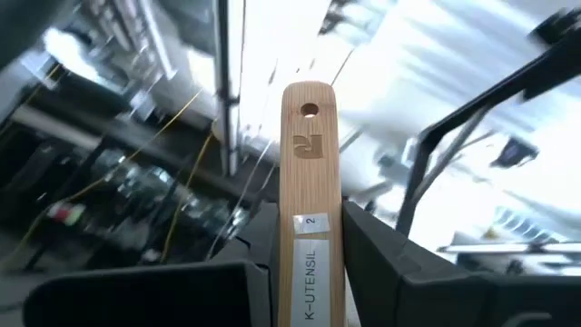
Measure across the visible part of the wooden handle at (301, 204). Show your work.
Actual size ≈ 2.2 cm
Edge pixels: (280, 204), (340, 204)
Apparent size = 340 - 280 = 60 px
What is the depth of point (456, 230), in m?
3.434
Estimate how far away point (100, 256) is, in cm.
370.3
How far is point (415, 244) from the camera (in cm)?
7.2
